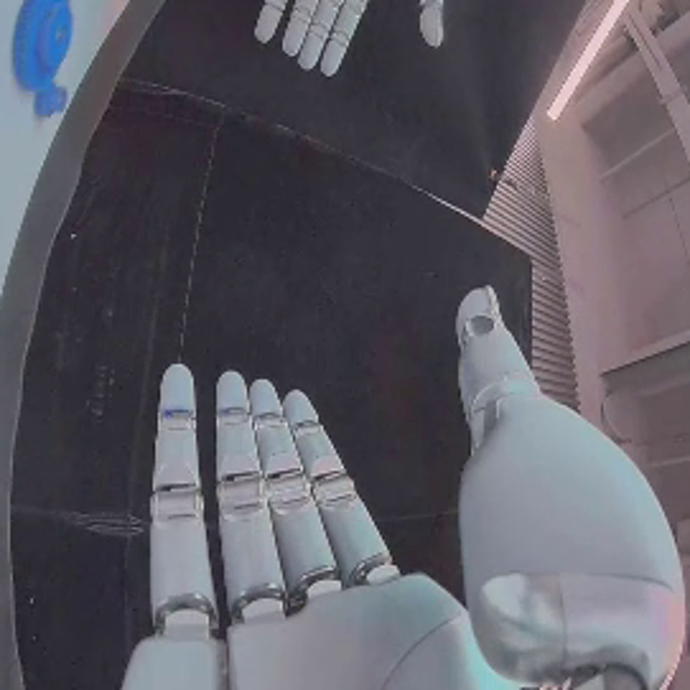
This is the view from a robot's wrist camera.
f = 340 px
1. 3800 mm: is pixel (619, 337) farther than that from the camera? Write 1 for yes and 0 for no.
0
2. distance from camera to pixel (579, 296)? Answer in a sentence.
It's roughly 1616 mm from the lens.
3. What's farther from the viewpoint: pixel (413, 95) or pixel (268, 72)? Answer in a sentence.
It would be pixel (413, 95).
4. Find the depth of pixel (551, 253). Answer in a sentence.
It's roughly 1597 mm from the lens.
